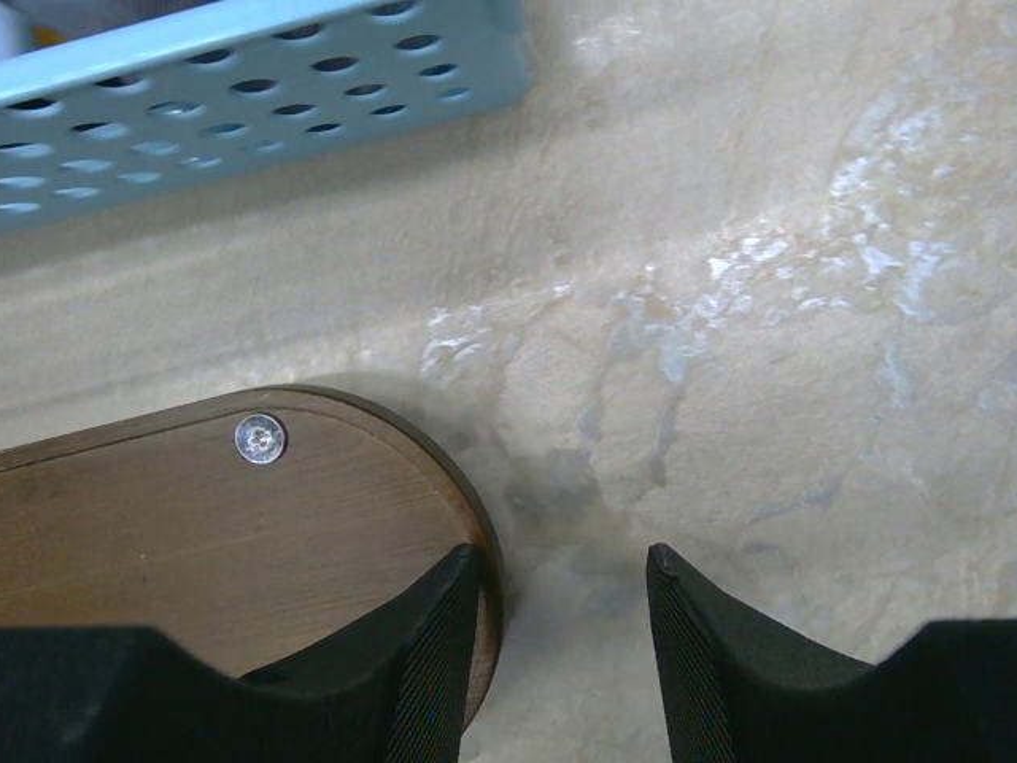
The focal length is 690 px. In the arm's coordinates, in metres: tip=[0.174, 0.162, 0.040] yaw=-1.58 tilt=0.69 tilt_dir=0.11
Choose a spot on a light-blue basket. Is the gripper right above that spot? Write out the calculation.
Light-blue basket: pixel (237, 86)
Spot straight below the gripper: (576, 522)
Error right in the picture ~ -0.054 m
Error up in the picture ~ 0.090 m
Picture right, in the arm's axes = (cos(yaw), sin(yaw)) = (cos(-1.58), sin(-1.58)) = (-0.009, -1.000)
Picture up, in the arm's axes = (-sin(yaw), cos(yaw)) = (1.000, -0.009)
Move = error right * picture right + error up * picture up = -0.054 * (-0.009, -1.000) + 0.090 * (1.000, -0.009) = (0.090, 0.053) m
Target = tip + move = (0.174, 0.162) + (0.090, 0.053) = (0.264, 0.215) m
Length of the move = sqrt(0.090**2 + 0.053**2) = 0.104 m
Lined up (within 0.02 m)? 0.104 >= 0.02, so no
